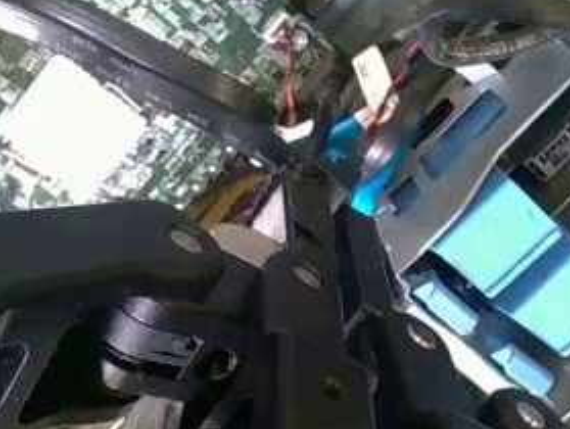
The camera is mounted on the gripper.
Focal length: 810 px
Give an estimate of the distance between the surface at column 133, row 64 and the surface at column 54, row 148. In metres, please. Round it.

0.18m

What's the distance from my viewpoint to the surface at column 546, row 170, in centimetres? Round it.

21cm

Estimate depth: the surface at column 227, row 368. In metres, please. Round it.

0.11m

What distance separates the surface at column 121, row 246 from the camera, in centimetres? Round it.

10cm

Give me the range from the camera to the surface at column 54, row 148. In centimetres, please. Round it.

32cm

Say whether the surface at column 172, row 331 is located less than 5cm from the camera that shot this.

no

